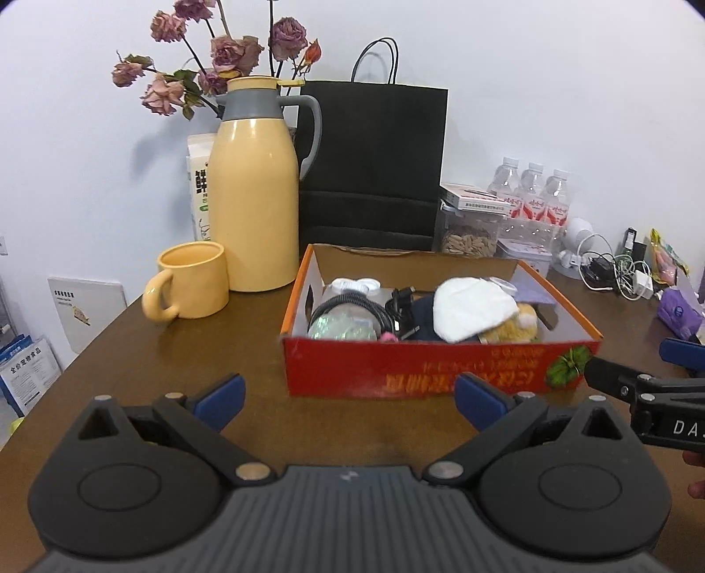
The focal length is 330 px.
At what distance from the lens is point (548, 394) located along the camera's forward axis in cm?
29.7

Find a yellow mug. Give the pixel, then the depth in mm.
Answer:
(194, 280), 375 mm

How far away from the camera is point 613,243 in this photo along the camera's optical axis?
2.104ft

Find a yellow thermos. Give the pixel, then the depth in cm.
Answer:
[254, 199], 41.3 cm

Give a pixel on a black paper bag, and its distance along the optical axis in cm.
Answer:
(375,163), 52.2 cm

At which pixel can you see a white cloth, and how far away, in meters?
[472,304], 0.332 meters

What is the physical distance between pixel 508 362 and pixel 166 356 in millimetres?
357

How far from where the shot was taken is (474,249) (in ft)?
1.808

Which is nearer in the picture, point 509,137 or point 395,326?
point 395,326

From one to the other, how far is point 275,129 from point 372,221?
0.235m

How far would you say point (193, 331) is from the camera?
375 millimetres

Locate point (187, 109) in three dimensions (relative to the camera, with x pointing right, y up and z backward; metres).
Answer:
(-0.267, 0.302, -0.429)

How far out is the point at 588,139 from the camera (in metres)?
0.540

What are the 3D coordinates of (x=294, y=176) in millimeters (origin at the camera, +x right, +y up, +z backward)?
(-79, 166, -439)

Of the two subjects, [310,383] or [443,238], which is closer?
[310,383]

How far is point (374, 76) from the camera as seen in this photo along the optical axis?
0.540 m

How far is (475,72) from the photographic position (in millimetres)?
514

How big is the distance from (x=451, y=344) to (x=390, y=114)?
0.405 m

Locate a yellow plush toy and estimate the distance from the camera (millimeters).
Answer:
(511, 329), 341 millimeters

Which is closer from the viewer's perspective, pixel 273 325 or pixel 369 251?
pixel 273 325

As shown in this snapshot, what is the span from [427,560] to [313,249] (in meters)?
0.437

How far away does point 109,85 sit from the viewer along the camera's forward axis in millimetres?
538
